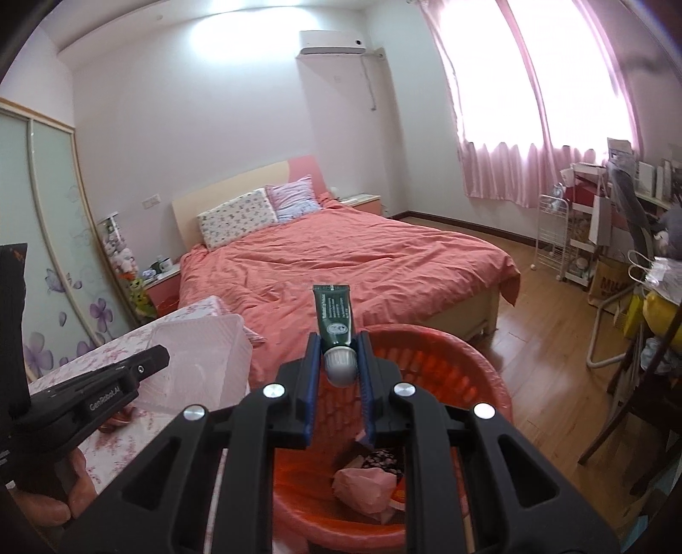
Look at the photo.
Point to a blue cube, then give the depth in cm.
I don't see a blue cube.
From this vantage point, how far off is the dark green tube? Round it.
13 cm
